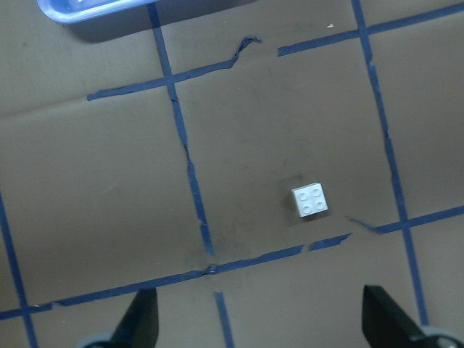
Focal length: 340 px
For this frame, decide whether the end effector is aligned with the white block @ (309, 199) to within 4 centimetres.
no
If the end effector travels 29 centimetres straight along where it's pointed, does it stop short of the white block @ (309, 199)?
no
